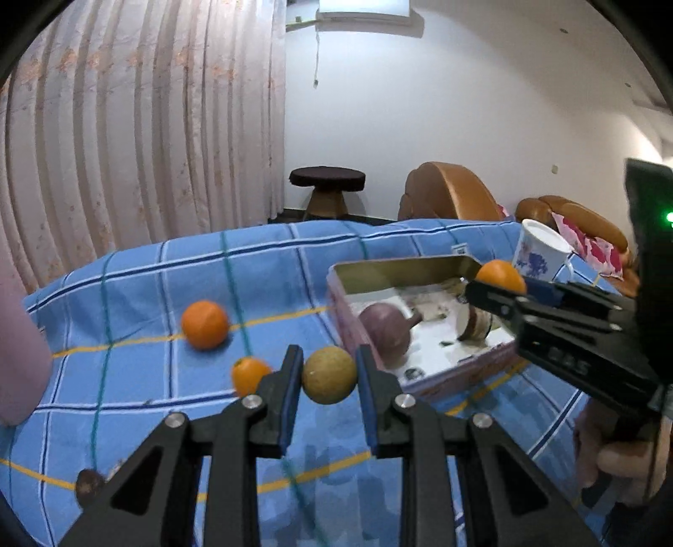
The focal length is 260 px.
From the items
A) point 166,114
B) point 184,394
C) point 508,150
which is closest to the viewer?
point 184,394

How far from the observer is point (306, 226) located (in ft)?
0.99

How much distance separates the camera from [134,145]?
0.68 meters

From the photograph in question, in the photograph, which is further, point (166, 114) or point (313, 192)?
point (313, 192)

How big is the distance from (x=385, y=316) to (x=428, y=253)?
0.17 meters

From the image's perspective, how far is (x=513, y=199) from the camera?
2113 mm

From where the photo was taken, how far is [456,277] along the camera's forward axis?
0.32 m

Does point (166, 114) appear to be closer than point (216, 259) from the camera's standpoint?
No

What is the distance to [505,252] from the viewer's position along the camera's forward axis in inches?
14.79

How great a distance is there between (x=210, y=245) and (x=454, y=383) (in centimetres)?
27.2

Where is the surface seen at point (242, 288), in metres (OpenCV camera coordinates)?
(-0.090, 0.000, 0.256)

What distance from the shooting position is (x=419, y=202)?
1.62m

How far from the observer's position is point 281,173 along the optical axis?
221.7 cm

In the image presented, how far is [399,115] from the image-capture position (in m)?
1.89

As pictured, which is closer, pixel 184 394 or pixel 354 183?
pixel 184 394

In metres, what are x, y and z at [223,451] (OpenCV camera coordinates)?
(-0.028, 0.043, 0.054)

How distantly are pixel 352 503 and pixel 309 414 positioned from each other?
7.5 cm

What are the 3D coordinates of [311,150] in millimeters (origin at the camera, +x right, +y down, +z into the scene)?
(-167, -1296, 2190)

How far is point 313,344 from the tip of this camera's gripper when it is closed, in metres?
0.10

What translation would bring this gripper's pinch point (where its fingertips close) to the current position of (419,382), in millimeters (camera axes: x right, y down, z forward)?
(59, 26, 20)

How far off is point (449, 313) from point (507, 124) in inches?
106.57

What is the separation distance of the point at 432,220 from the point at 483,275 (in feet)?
0.78

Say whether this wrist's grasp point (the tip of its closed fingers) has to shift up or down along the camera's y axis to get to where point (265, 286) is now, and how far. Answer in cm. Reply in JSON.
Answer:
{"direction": "up", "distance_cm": 3.6}

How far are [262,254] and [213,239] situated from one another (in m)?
0.06

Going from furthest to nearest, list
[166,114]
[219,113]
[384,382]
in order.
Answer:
[219,113], [166,114], [384,382]

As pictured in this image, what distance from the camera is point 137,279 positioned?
0.22 metres

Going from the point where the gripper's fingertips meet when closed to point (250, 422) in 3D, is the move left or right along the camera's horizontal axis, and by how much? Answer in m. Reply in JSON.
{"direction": "left", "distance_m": 0.024}
